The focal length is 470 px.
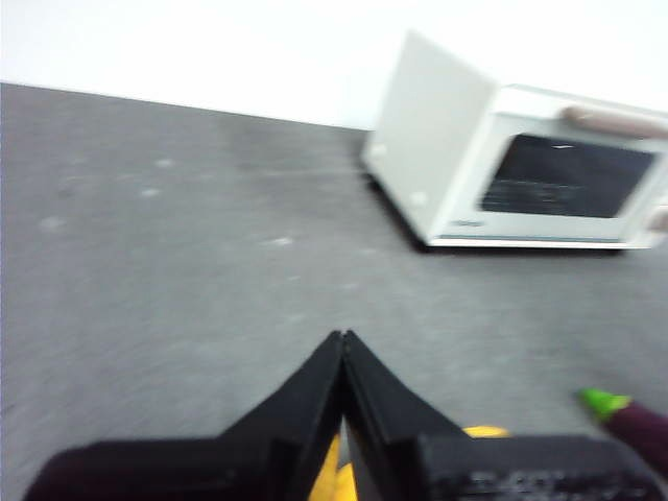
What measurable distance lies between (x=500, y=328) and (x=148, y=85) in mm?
583

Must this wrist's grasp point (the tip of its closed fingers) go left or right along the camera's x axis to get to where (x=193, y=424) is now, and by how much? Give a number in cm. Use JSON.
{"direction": "left", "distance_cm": 9.3}

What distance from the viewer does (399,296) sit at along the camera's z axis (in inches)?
18.04

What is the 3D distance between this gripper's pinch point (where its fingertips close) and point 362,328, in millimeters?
288

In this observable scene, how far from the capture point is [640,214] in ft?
1.921

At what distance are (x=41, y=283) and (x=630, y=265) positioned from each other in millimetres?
682

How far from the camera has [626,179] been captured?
538mm

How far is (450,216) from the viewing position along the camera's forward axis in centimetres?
49.1

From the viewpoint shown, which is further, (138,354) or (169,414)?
(138,354)

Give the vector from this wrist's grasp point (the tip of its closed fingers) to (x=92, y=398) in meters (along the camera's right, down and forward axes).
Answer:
(-0.154, 0.061, 0.170)

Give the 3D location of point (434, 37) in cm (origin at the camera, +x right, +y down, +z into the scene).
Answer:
(9.8, -22.6, 50.3)

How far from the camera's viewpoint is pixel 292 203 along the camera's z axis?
0.555 metres

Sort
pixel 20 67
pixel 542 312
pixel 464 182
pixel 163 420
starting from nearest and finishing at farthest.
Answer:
pixel 163 420 → pixel 464 182 → pixel 542 312 → pixel 20 67

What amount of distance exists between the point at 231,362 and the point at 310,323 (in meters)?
0.079

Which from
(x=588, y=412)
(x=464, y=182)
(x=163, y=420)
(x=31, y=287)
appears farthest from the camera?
(x=464, y=182)

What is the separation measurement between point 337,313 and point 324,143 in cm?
38.5

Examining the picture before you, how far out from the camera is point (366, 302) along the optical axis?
438 millimetres

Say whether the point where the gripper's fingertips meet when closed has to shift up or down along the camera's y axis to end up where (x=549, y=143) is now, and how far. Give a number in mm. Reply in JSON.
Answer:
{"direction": "up", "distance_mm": 135}

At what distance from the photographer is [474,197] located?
0.483 m

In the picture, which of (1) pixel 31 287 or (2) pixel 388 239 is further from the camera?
(2) pixel 388 239

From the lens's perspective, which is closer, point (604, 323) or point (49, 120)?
point (604, 323)

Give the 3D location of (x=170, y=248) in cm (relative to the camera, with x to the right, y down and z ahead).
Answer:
(-15.4, -0.2, 42.8)

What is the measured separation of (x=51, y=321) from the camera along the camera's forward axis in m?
0.330

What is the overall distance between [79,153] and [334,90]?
1.345ft

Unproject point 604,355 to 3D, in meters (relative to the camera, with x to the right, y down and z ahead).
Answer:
(0.256, 0.102, 0.465)

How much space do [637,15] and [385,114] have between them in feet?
2.002

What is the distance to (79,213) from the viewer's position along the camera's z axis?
0.436 meters
